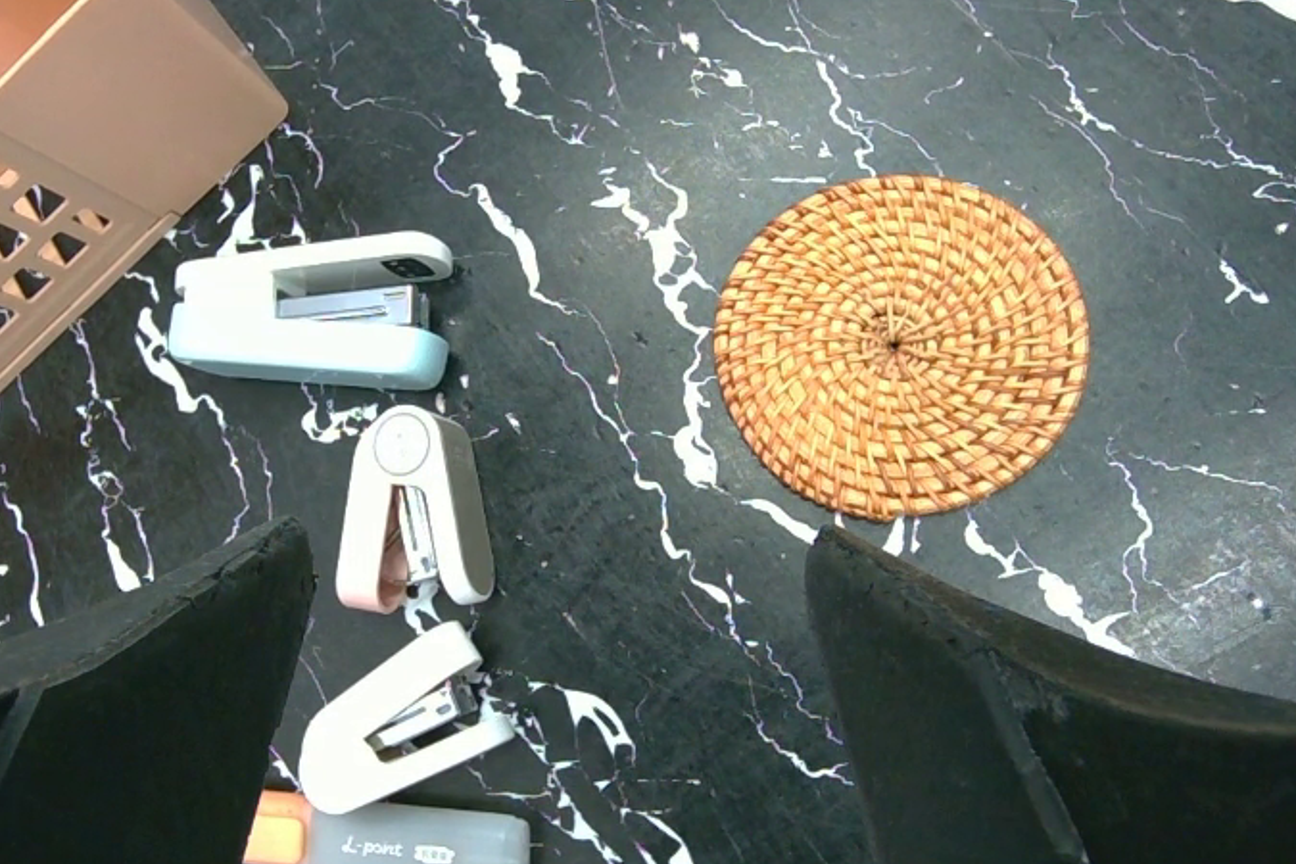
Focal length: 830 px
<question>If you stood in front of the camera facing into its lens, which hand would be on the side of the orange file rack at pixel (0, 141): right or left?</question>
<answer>right</answer>
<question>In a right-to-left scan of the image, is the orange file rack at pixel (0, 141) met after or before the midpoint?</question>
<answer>after</answer>
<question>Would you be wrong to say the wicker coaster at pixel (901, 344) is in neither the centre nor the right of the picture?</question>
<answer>yes</answer>
